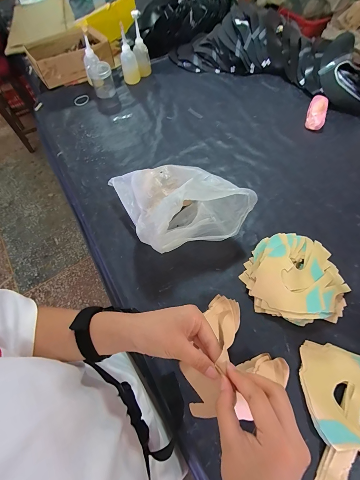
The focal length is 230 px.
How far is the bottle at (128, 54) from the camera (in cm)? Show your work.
Endpoints: (120, 21), (134, 84)
True span ≈ 25.2 cm
Span in the image = √((134 − 120)² + (84 − 21)²) = 65 px
Depth = focal length × true span ÷ span in the image = 230 × 25.2 ÷ 65 = 89.2 cm
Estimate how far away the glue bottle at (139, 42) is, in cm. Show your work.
Endpoints: (131, 10), (146, 77)
True span ≈ 26.2 cm
Span in the image = √((146 − 131)² + (77 − 10)²) = 69 px
Depth = focal length × true span ÷ span in the image = 230 × 26.2 ÷ 69 = 87.3 cm
